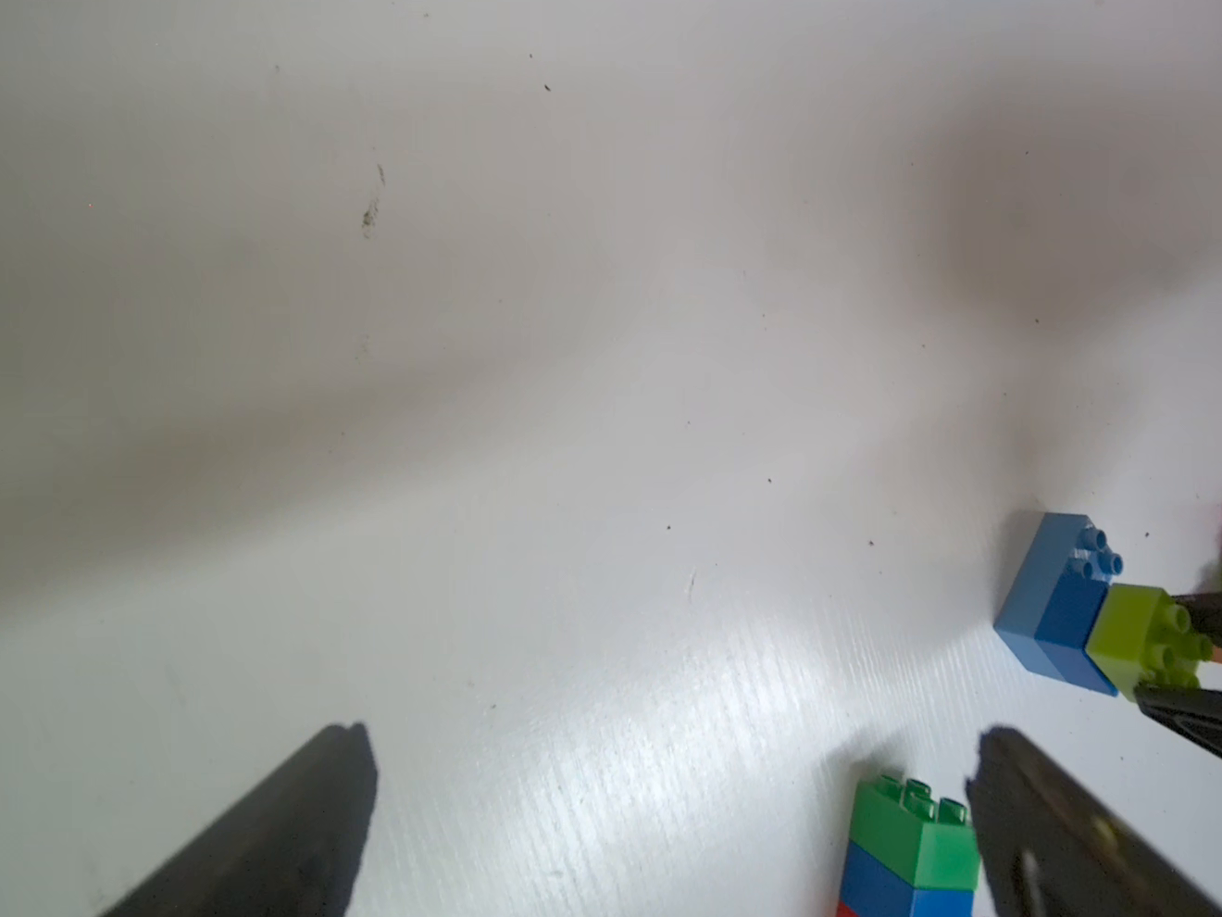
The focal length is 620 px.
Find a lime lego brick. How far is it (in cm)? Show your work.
Position in the image: (1147, 646)
Edges: (1127, 698), (1170, 599)
Size in pixels = √((1170 - 1127)² + (698 - 599)²) = 108 px
True size ≈ 3.9 cm
Distance = focal length · true size / size in pixels = 620 · 3.9 / 108 = 22.4 cm
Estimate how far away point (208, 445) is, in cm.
15.6
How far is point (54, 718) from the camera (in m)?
0.140
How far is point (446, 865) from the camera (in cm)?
17.3
